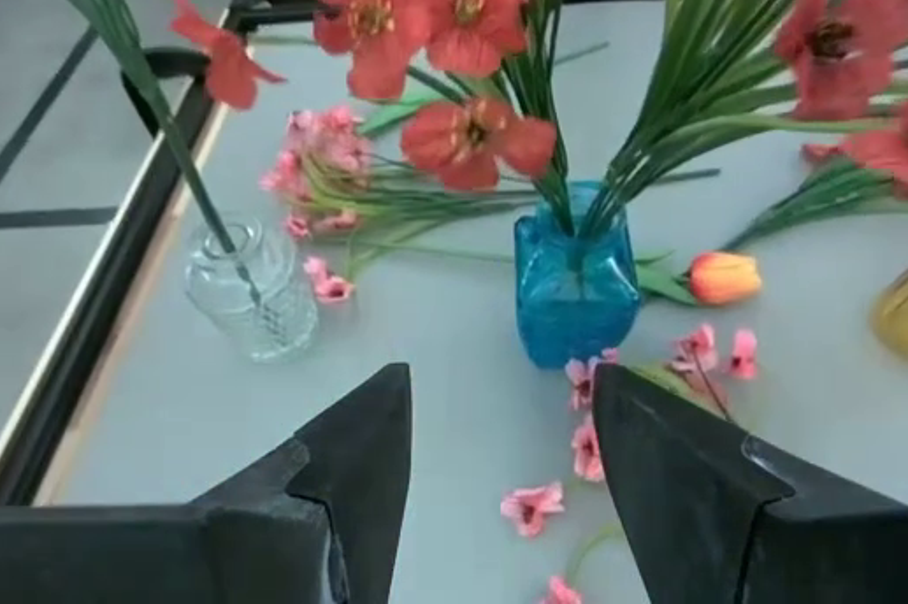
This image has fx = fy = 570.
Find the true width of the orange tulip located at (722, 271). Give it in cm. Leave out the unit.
4
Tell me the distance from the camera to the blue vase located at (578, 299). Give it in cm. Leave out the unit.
30
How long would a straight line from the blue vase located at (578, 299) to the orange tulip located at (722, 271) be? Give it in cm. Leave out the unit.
14
